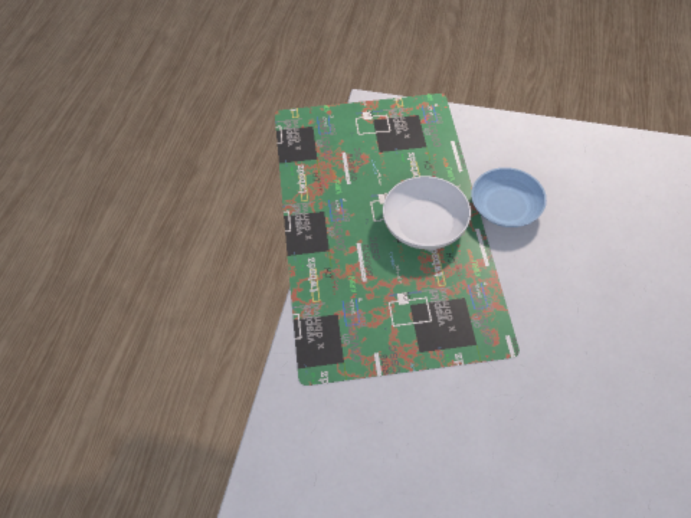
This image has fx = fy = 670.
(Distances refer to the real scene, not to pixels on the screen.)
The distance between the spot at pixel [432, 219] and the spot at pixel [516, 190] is 13.4 centimeters.
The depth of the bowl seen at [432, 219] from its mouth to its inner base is 2.5 centimeters.
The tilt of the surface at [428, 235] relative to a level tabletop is 1°.
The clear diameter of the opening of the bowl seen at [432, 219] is 11.7 centimeters.
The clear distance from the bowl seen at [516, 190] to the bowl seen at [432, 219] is 0.9 centimeters.
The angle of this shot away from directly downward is 33°.
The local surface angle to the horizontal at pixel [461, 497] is 0°.
